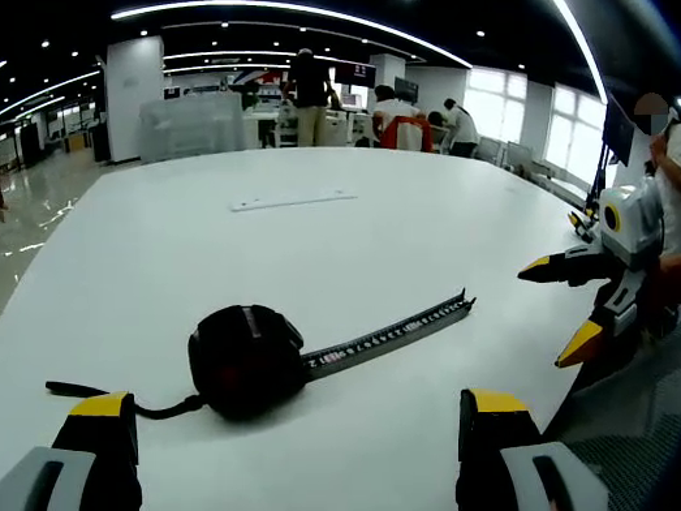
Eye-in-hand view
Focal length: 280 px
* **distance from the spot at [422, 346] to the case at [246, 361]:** 19.3cm
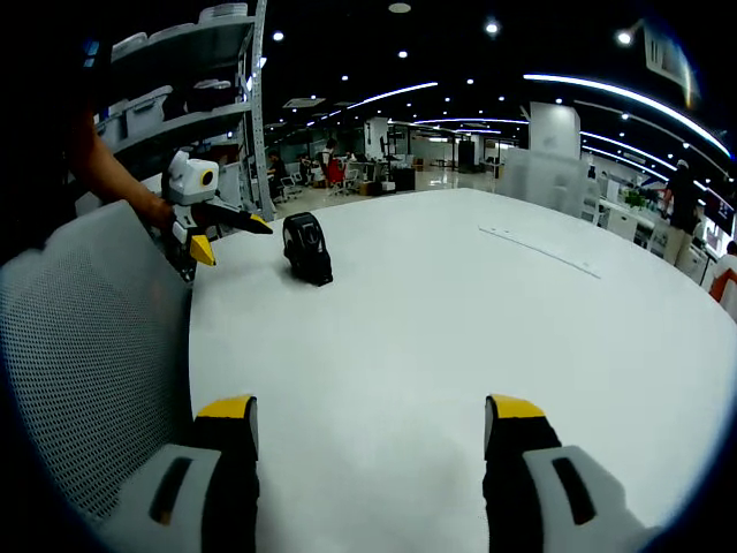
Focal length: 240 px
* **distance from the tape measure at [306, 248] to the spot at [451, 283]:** 19.9cm
